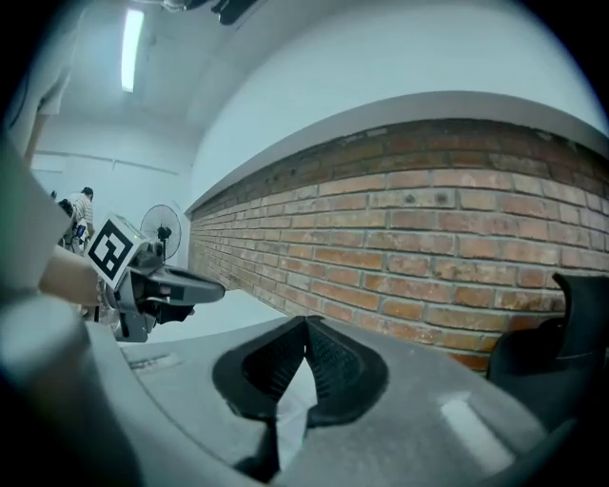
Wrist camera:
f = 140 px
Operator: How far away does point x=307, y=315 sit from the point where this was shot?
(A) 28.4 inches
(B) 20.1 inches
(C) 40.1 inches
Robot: (B)
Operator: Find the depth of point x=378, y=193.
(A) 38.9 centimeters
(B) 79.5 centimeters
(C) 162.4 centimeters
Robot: (A)
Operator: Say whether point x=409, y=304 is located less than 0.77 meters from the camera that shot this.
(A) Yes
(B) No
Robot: (A)
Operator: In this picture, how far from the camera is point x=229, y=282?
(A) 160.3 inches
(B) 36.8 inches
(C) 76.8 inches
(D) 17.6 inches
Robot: (B)
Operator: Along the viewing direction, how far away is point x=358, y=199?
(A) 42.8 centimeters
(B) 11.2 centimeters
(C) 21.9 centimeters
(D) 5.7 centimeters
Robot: (A)
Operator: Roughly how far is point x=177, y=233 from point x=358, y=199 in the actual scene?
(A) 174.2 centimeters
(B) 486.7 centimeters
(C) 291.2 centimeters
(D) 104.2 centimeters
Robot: (C)
